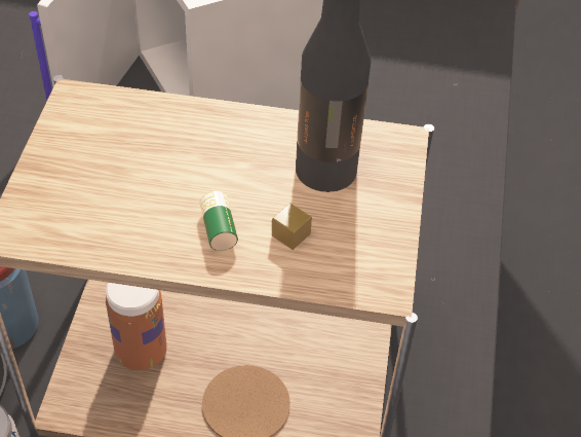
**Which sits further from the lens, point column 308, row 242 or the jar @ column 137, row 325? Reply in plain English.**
From the camera's viewpoint, the farther of the jar @ column 137, row 325 and point column 308, row 242 is the jar @ column 137, row 325.

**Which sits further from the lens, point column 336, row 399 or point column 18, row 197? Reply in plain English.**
From the camera's viewpoint, the farther of point column 18, row 197 and point column 336, row 399 is point column 336, row 399.

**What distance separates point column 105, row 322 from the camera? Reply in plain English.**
The distance between the lens and point column 105, row 322 is 119.6 centimetres.

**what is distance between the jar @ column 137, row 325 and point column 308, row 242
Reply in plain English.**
The jar @ column 137, row 325 and point column 308, row 242 sit about 28.6 centimetres from each other.

